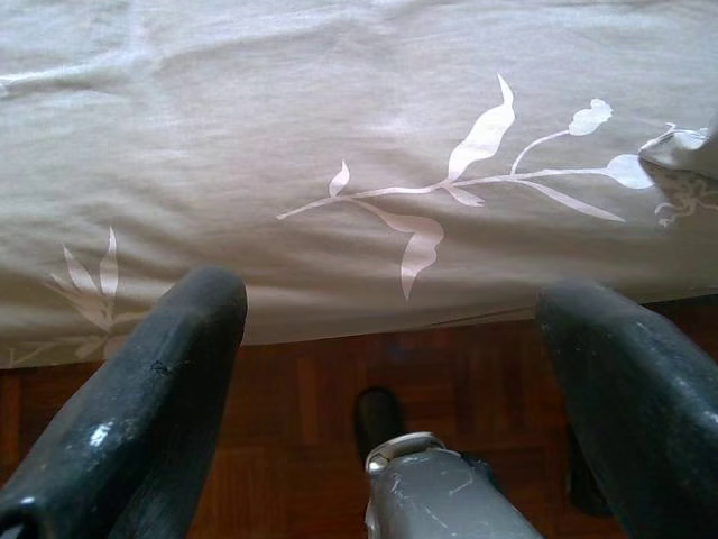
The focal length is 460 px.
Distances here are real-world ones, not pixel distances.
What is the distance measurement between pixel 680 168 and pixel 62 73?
353 millimetres

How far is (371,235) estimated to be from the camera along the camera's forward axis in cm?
25.7

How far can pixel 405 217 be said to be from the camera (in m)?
0.254

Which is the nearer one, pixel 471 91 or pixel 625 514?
pixel 625 514

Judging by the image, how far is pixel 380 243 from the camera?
0.848 ft

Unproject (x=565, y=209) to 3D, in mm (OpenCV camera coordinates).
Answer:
(116, -33, 251)

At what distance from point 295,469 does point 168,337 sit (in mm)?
674

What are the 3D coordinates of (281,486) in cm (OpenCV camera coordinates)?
(-11.4, 32.5, 67.0)

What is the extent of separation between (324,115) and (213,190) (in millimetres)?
76

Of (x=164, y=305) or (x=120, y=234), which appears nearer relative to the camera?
(x=164, y=305)

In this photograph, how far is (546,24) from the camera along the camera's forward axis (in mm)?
256

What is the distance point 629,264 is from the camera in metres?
0.269

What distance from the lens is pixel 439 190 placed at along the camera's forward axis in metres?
0.251

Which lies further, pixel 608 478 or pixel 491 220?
pixel 491 220

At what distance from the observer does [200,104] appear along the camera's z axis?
259 mm

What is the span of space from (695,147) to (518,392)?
1.722 feet

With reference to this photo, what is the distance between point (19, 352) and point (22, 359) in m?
0.022

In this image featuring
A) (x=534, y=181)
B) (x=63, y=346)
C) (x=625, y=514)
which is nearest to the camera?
(x=625, y=514)

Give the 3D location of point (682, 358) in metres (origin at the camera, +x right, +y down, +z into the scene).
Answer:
(0.047, 0.013, 0.064)

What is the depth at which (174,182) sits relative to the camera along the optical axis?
0.840 ft

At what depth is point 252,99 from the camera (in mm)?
257

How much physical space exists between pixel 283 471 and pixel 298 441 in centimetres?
4.9

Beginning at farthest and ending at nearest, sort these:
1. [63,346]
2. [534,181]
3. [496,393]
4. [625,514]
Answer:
[496,393], [63,346], [534,181], [625,514]
